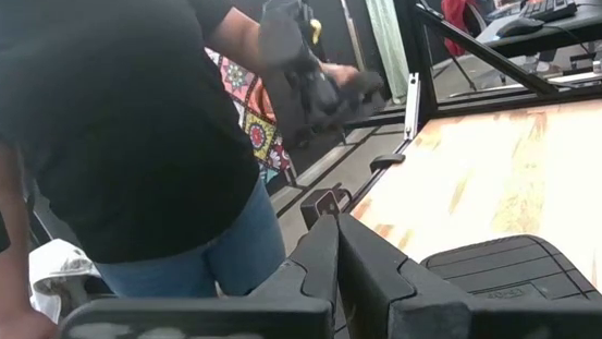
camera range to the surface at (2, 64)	40.2 cm
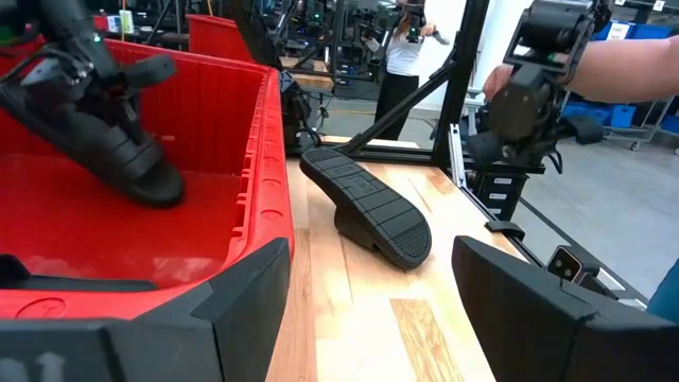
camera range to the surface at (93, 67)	40.7 cm
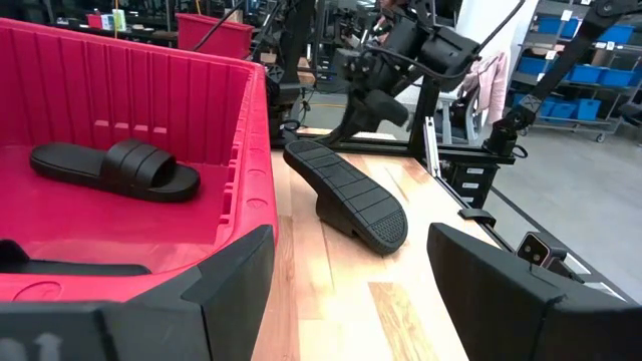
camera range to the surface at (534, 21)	411.3 cm
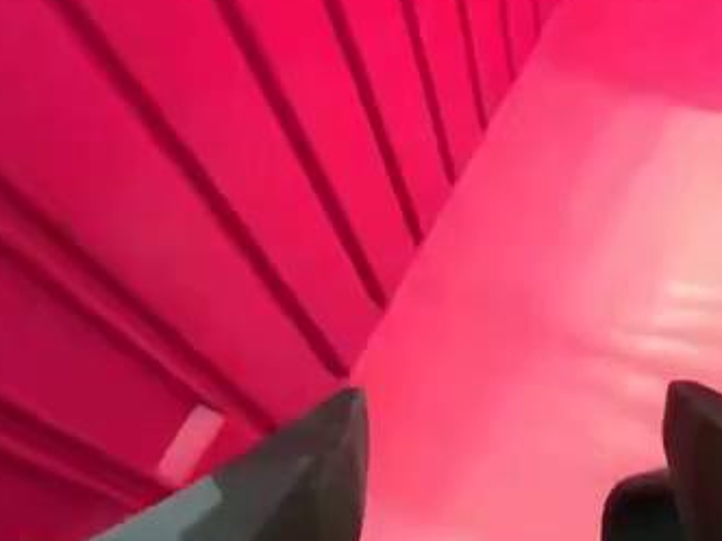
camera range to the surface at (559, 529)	21.9 cm
